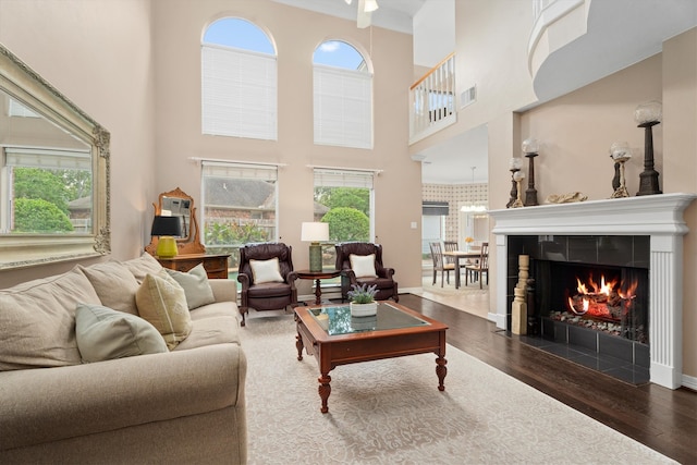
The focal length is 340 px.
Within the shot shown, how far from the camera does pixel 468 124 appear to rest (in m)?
4.69

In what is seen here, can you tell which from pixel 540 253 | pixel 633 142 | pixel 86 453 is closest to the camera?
pixel 86 453

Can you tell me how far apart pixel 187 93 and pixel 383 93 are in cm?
328

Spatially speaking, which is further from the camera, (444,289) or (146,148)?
(444,289)

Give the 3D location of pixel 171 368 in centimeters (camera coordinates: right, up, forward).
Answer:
(-66, -51, 126)

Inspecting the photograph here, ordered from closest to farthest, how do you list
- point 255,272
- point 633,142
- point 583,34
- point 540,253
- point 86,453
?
point 86,453 < point 583,34 < point 633,142 < point 540,253 < point 255,272

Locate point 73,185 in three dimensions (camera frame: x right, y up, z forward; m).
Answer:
(-1.94, 0.33, 2.39)

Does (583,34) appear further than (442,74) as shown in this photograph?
No

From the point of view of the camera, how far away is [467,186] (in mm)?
9805

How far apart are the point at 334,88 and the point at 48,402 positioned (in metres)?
5.74

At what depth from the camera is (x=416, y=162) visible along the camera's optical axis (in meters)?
6.34

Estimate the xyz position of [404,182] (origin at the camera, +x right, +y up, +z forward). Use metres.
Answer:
(1.04, 0.93, 6.25)

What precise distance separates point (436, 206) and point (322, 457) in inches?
340

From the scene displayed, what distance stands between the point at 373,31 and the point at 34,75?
548 cm

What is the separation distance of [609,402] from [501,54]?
12.3 feet

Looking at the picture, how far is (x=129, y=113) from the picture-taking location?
3.67 m

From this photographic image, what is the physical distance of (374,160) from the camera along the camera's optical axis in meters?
6.08

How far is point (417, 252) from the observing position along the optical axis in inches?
248

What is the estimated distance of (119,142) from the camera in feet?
11.0

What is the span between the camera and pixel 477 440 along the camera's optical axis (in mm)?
1831

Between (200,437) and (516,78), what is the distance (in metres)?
4.42

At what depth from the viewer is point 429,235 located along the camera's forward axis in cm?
995
